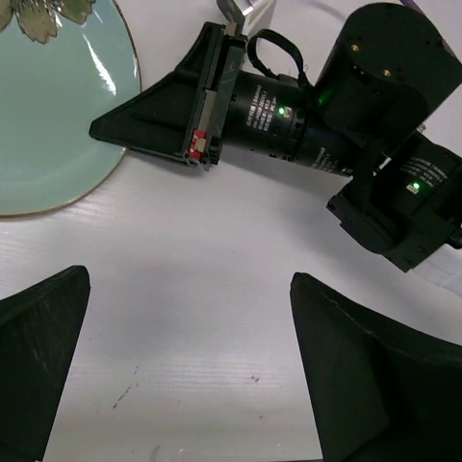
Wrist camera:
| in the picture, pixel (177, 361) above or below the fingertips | below |
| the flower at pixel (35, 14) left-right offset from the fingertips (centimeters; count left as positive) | 12 |
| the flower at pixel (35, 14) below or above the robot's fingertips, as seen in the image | above |
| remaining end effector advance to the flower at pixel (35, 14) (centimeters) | 22 |
